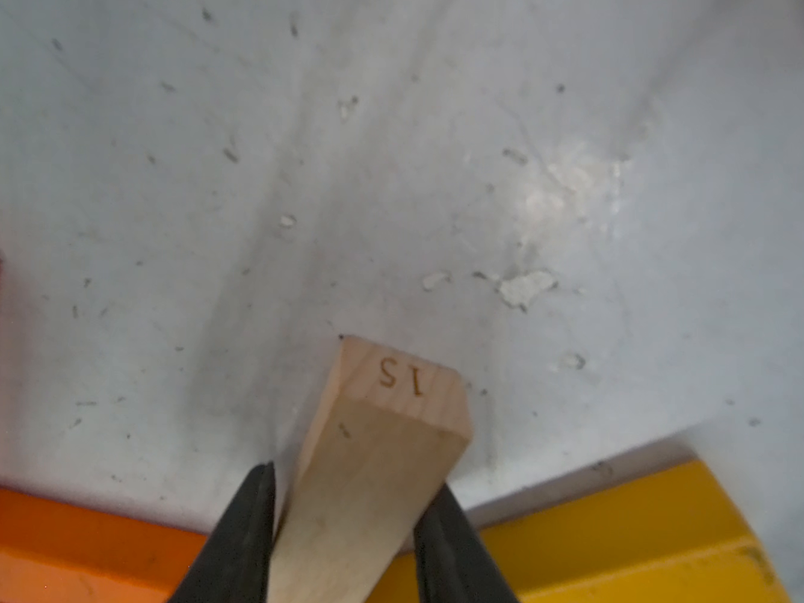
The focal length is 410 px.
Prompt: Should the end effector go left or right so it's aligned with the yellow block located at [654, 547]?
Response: Confirmed: right.

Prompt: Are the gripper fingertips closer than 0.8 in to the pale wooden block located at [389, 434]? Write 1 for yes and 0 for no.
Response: 0

